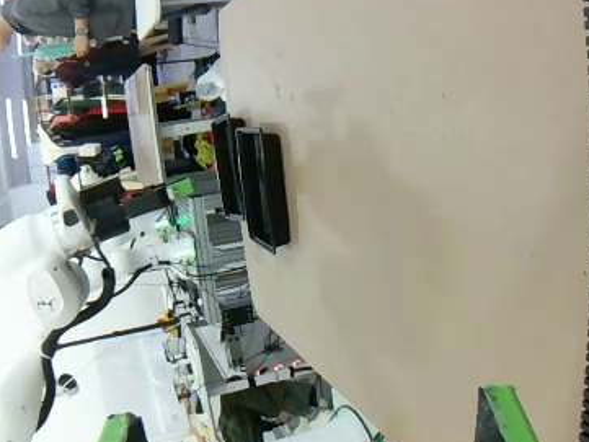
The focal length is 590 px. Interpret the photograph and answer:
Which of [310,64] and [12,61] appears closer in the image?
[310,64]

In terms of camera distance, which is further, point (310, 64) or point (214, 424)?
point (214, 424)

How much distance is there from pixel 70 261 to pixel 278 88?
0.403m

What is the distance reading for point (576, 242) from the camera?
13.36 inches

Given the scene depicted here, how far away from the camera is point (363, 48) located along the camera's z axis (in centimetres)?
56.6

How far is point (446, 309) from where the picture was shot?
502 millimetres

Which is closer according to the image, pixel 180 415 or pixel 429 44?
pixel 429 44

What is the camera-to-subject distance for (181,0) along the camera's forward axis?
1.994m

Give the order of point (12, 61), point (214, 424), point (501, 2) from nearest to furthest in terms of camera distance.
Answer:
point (501, 2) → point (214, 424) → point (12, 61)

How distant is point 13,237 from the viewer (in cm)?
81.7

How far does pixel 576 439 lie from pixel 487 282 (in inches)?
5.49

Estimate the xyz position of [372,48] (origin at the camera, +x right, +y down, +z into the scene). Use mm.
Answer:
(73, -167, 548)

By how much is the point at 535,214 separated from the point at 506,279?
0.209ft

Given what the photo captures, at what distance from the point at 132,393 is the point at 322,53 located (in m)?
2.490

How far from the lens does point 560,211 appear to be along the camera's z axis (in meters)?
0.351

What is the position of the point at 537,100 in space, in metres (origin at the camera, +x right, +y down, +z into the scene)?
(0.155, -0.080, 0.353)

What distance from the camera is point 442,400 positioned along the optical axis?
0.527 m

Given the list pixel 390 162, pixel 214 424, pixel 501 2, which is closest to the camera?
pixel 501 2

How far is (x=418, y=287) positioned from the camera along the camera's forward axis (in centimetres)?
54.2

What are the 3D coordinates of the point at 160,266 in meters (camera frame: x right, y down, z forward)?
(-0.637, 0.211, 2.753)

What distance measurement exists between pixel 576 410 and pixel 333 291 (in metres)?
0.420

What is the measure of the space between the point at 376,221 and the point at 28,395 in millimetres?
657

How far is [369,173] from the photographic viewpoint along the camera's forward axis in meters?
0.601
